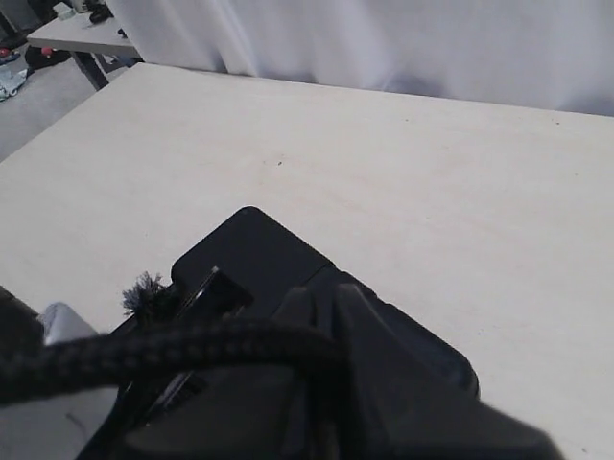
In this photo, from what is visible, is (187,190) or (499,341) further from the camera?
(187,190)

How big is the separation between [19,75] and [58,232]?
357.0 centimetres

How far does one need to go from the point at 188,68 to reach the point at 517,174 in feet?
1.772

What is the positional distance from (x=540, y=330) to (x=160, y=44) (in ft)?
2.216

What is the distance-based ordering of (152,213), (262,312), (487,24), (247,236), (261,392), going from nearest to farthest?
(261,392) < (262,312) < (247,236) < (487,24) < (152,213)

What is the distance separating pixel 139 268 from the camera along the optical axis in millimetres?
449

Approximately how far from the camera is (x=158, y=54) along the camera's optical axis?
2.550ft

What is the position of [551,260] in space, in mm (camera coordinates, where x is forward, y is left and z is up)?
(339, -174, -35)

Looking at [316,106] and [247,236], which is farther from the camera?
[316,106]

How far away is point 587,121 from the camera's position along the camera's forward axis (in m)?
0.427

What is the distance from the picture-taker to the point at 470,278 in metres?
0.346

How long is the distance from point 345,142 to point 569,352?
292mm

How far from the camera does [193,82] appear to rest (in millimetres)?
711

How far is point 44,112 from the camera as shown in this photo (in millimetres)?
2780

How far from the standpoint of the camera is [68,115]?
748 millimetres

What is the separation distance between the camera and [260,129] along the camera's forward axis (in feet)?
1.865

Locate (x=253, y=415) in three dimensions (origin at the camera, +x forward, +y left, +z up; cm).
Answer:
(6.2, 0.7, -2.7)
